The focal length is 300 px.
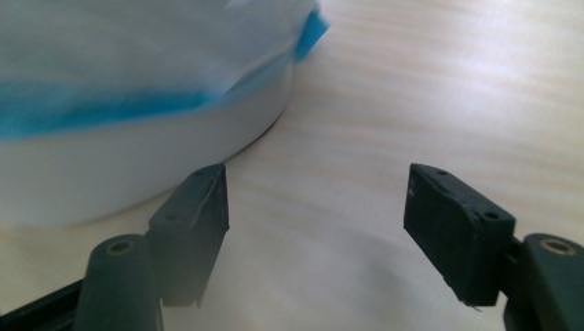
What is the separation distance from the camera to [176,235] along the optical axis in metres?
0.07

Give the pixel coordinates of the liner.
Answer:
(103, 109)

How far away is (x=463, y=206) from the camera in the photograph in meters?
0.07

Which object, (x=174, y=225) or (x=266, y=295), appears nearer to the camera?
(x=174, y=225)

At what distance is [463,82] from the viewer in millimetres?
191

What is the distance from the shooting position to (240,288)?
0.455 feet

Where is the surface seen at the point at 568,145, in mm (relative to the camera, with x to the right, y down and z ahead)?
(151, -11, 163)

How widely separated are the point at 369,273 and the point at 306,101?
0.359ft

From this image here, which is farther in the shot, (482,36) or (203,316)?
(482,36)

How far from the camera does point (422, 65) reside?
201 millimetres

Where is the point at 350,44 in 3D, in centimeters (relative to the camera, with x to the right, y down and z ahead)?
(4.3, -8.8, 21.8)

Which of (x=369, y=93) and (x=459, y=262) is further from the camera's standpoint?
(x=369, y=93)

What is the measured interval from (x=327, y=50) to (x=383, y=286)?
16.1cm

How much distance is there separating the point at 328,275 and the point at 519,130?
0.451 feet

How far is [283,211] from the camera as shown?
156mm

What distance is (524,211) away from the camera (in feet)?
0.48

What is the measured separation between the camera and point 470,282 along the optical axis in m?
0.07

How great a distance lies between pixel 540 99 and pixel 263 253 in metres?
0.19
